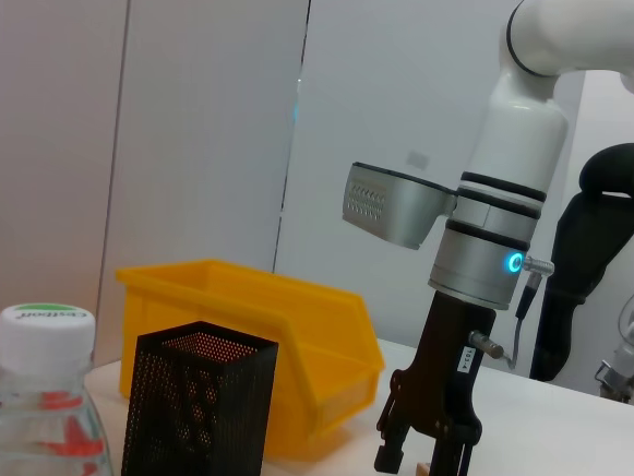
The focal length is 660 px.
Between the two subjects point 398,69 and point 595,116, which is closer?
point 398,69

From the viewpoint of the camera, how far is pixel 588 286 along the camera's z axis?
228.2 cm

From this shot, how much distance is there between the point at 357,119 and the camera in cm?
98.2

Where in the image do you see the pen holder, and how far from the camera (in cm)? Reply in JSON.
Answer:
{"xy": [191, 420], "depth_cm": 43.0}

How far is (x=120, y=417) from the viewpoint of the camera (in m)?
0.579

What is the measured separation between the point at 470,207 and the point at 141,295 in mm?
305

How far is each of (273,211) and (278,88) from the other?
18.2 centimetres

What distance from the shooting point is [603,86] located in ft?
7.954

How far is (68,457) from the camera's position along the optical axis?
0.239m

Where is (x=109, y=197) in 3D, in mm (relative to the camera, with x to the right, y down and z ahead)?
(-205, -41, 658)

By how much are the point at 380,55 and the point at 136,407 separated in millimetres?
673

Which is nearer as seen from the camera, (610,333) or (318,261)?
(318,261)

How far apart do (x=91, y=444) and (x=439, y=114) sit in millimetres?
786

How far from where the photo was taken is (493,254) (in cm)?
43.3

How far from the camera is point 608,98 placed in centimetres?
242.4

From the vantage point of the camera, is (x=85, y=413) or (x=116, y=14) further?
(x=116, y=14)

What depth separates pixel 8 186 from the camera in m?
0.548

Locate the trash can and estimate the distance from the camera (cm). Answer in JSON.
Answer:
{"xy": [285, 355], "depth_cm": 51.8}

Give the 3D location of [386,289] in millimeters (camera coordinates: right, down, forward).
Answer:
(104, 78, 993)
